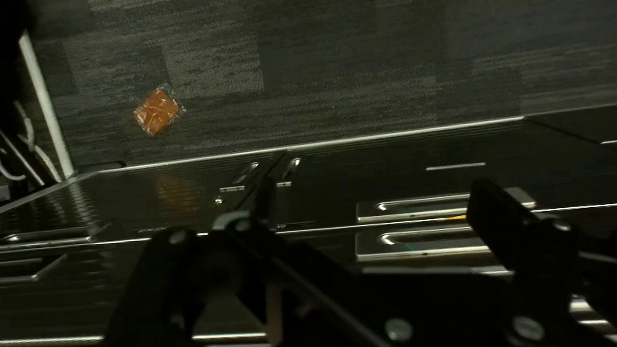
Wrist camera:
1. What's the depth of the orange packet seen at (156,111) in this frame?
1.071 meters
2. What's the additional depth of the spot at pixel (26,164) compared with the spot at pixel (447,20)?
0.261 meters
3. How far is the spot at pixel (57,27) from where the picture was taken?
1.056 meters
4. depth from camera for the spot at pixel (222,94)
1.029 meters
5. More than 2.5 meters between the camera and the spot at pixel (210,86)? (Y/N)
N
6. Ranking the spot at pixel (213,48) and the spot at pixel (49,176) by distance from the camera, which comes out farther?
The spot at pixel (49,176)
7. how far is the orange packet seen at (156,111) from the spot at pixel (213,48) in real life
0.262 meters
